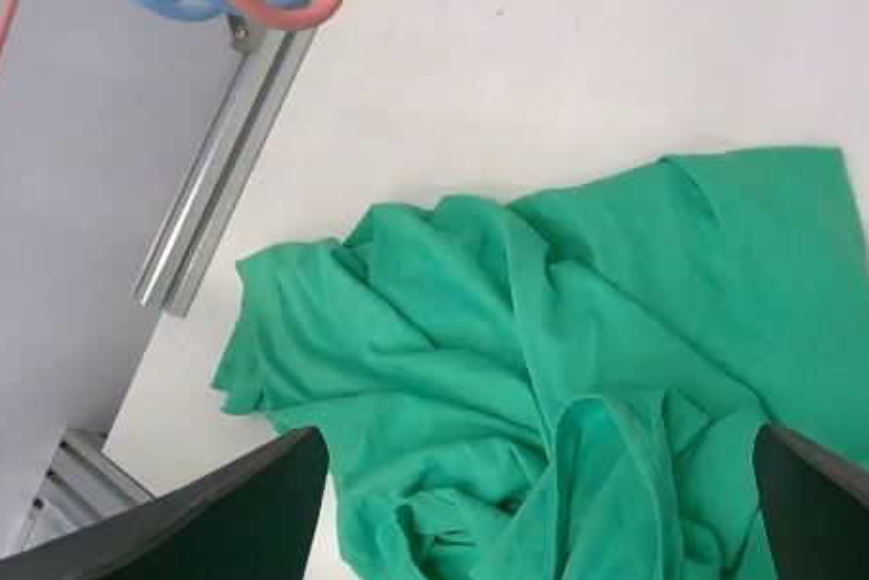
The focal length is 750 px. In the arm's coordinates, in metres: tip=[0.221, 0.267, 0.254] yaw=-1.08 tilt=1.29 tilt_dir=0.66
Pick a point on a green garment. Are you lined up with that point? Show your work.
Green garment: at (538, 379)
Spot straight below the gripper: (808, 558)
Gap right in the picture ≈ -0.112 m
Gap up in the picture ≈ 0.093 m
Picture right, in the arm's axes = (cos(yaw), sin(yaw)) = (cos(-1.08), sin(-1.08)) = (0.471, -0.882)
Picture up, in the arm's axes = (-sin(yaw), cos(yaw)) = (0.882, 0.471)
Move = gap right × picture right + gap up × picture up = -0.112 × (0.471, -0.882) + 0.093 × (0.882, 0.471) = (0.029, 0.143) m
Goal = tip + move = (0.221, 0.267) + (0.029, 0.143) = (0.250, 0.410) m
Distance to move = √(0.029² + 0.143²) = 0.146 m
Lined up (within 0.02 m)? 0.146 ≥ 0.02, so no
